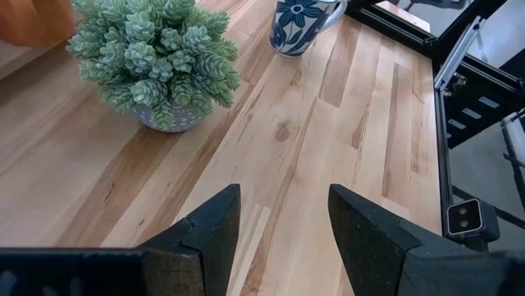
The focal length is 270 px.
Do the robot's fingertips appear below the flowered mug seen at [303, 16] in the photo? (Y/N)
Y
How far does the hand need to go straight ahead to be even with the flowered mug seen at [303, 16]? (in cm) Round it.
Approximately 33 cm
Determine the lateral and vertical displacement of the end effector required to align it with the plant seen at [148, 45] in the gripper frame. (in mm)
105 mm to the left; 62 mm up
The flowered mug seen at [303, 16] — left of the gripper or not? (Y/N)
N
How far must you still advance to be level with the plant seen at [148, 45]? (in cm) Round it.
Approximately 14 cm
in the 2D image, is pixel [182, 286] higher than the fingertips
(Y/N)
N
